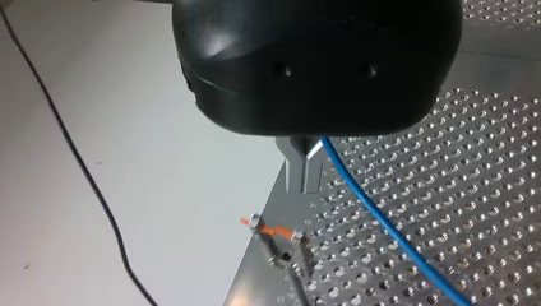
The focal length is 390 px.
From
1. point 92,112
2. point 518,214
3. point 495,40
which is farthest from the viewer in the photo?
point 92,112

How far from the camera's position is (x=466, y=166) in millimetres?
398

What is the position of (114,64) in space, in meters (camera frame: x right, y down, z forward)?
(-0.252, -0.158, 0.610)

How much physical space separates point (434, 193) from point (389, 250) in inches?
3.04

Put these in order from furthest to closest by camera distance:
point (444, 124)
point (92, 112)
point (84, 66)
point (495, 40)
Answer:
point (84, 66)
point (92, 112)
point (495, 40)
point (444, 124)

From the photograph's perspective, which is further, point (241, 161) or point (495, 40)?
point (495, 40)

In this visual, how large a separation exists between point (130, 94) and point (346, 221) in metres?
0.366

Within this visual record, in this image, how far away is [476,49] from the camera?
0.486 meters

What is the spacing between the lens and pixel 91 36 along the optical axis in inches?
26.12

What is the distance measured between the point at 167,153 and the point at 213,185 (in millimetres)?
84

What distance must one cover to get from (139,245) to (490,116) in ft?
1.330

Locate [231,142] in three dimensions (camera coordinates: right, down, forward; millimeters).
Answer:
(-53, -28, 472)

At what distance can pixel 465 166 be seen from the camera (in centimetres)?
39.8

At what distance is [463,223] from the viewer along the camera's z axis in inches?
14.44

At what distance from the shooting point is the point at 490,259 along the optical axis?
1.124ft

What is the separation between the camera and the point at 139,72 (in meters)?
0.588

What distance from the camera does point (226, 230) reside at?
40.6cm

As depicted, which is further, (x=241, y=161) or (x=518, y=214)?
(x=241, y=161)

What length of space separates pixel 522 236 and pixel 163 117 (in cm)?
42.9

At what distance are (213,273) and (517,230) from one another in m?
0.286

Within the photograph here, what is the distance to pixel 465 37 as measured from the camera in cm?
50.0

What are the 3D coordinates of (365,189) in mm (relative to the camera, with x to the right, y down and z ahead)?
(94, 25, 402)
